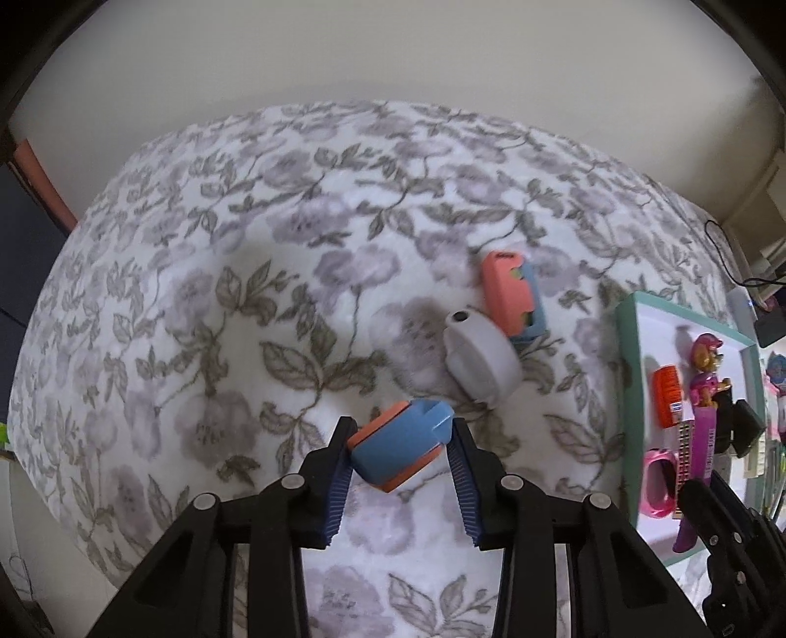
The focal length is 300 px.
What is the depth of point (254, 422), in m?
0.187
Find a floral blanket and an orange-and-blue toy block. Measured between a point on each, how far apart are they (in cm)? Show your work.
Floral blanket: at (196, 304), depth ≈ 21.9 cm
Orange-and-blue toy block: at (398, 444), depth ≈ 9.3 cm
Gap in the image plane ≈ 18.8 cm
Depth gap = 21.9 - 9.3 = 12.6 cm
Straight-line distance = sqrt(gap in the image plane^2 + depth gap^2) = sqrt(18.8^2 + 12.6^2) = 22.6 cm
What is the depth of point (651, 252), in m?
0.248
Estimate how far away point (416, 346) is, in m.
0.208
